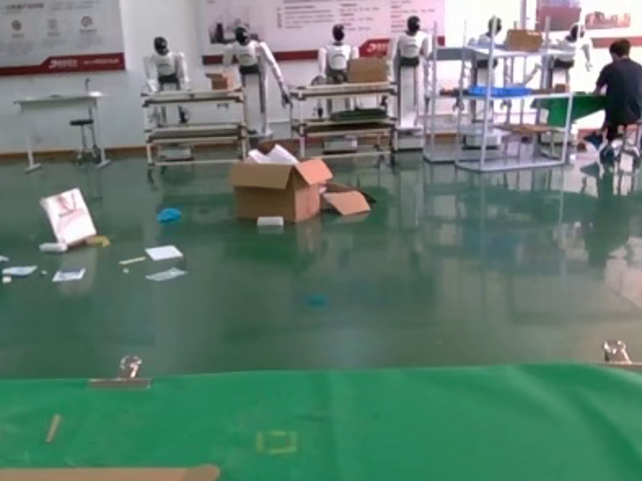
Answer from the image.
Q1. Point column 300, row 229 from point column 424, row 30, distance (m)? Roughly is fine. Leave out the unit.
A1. 3.67

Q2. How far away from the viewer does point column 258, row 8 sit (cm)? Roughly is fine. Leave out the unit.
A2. 706

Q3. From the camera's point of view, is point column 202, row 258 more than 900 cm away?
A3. no

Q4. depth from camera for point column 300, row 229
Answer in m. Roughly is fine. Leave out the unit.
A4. 4.71

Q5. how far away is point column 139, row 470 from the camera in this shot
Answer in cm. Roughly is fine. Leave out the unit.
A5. 57

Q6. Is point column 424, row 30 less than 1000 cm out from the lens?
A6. yes

